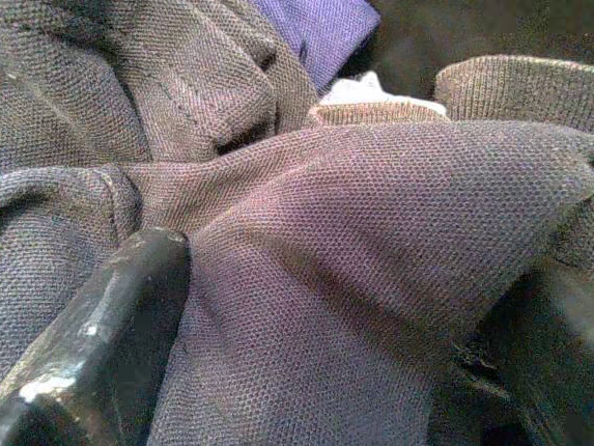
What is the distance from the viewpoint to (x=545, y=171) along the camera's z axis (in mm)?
67

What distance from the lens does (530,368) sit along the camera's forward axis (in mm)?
76

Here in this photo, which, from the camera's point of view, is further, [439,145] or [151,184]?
[151,184]

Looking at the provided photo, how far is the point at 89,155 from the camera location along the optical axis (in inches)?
4.13

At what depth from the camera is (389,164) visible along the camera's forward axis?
7.1 centimetres

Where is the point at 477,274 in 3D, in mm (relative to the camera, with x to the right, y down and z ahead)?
(30, 8, 71)

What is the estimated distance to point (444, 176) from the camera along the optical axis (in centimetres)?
6.8

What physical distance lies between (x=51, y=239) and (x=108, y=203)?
1.4cm

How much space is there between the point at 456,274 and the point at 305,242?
2.6cm

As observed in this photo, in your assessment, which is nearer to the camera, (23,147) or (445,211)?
(445,211)

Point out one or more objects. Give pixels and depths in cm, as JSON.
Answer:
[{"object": "purple cloth", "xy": [315, 9], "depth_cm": 12.4}]

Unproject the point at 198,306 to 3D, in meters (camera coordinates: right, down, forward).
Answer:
(-0.021, 0.018, 0.090)

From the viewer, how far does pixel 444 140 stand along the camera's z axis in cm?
7.1

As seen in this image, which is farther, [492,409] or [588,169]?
[492,409]

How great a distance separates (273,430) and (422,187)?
0.157 ft

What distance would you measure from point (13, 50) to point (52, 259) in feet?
0.145

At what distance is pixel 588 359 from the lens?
63 mm

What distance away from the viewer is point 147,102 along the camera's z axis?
10.6 cm
